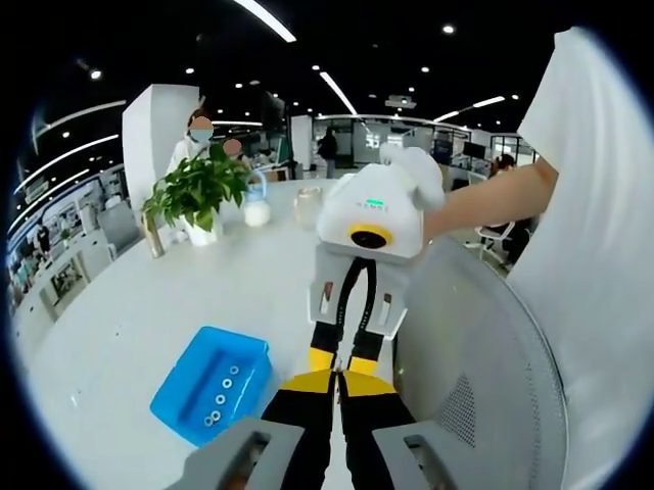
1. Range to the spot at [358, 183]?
125 millimeters
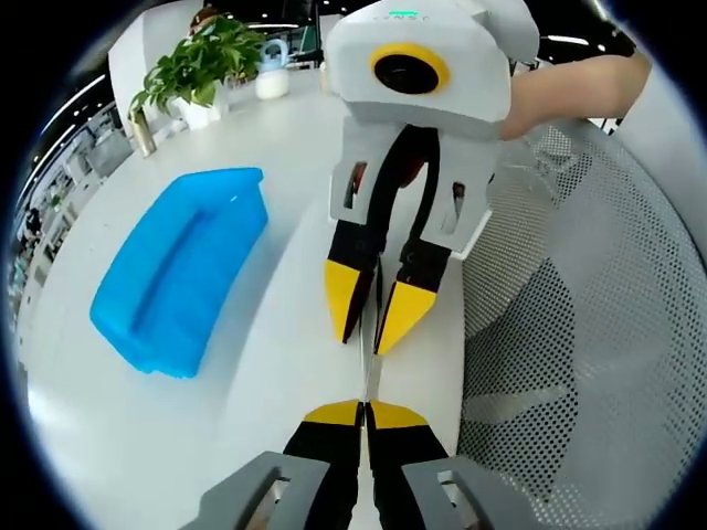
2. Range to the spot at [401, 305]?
120 millimeters
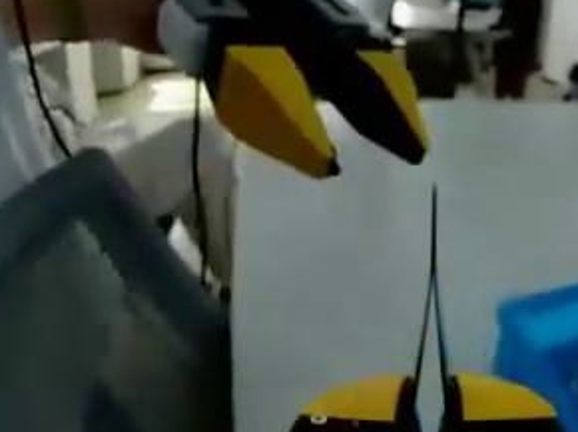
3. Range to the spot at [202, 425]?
253 millimeters
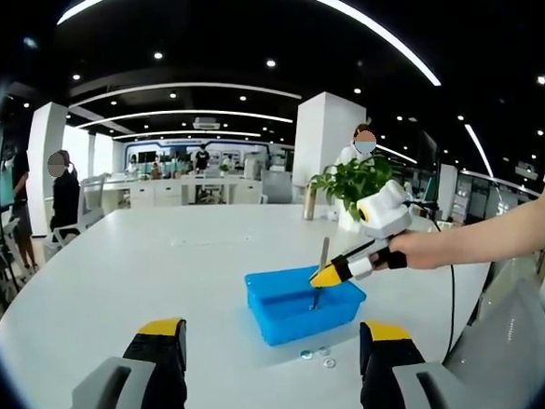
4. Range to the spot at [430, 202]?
1463 millimeters
